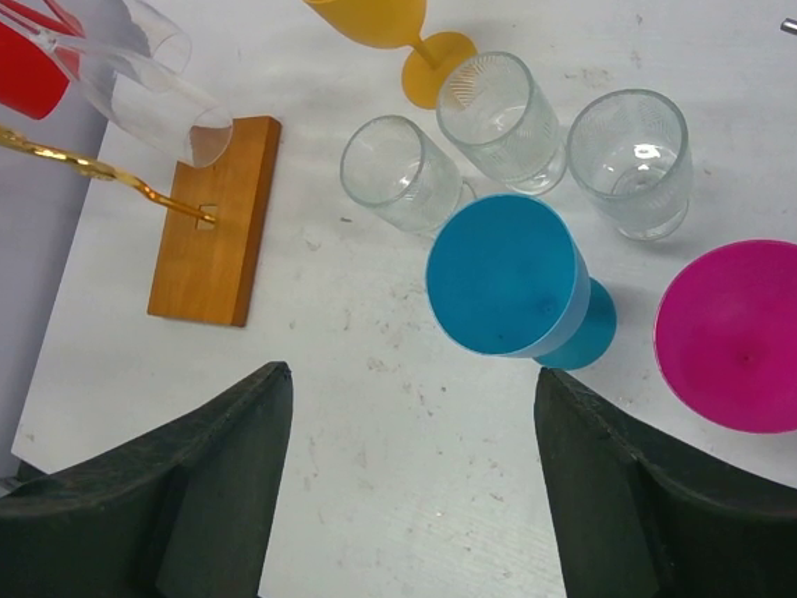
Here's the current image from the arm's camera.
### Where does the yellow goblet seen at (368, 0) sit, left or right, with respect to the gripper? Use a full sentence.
Compared with the jaws, the yellow goblet seen at (368, 0) is off to the left.

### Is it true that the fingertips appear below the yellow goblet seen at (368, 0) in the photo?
Yes.

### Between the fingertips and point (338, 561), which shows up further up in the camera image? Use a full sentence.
In the camera image, the fingertips appear further up.

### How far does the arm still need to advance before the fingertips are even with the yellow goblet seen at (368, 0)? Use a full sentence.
Along the tool axis, the yellow goblet seen at (368, 0) sits beyond the tool tip by 0.330 m.

